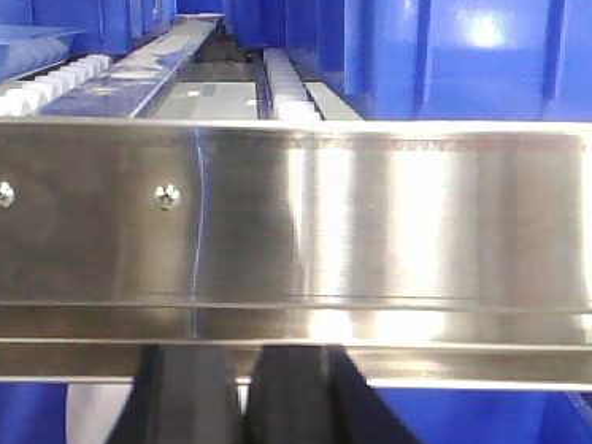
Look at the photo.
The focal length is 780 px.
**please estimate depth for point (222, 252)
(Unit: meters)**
0.280

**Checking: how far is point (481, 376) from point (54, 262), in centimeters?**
16.4

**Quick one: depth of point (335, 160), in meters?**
0.275

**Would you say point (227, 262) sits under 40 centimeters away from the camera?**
Yes

